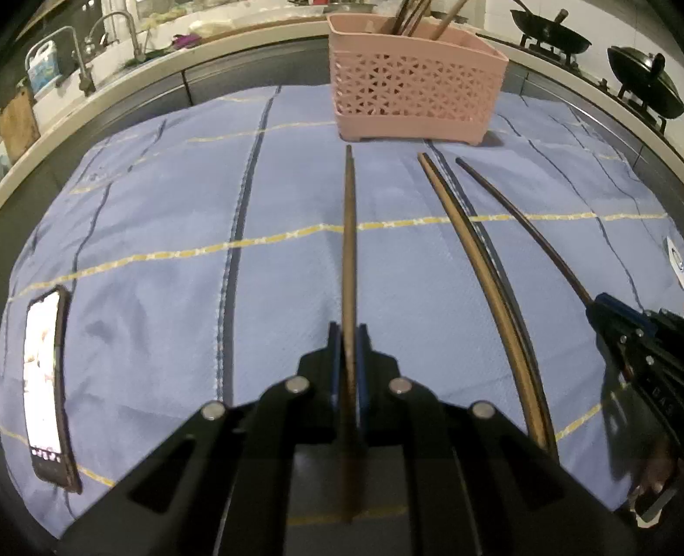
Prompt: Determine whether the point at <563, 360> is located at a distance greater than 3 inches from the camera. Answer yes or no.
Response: yes

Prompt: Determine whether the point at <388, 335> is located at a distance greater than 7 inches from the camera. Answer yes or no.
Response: no

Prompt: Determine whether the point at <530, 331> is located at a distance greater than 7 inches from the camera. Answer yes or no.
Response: no

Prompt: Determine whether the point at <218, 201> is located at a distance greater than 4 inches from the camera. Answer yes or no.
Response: yes

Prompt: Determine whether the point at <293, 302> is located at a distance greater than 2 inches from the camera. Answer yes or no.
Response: yes

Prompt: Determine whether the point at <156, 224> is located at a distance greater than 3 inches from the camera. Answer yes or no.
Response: yes

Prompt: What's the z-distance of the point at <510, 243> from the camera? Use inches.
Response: It's about 6.4 inches away.

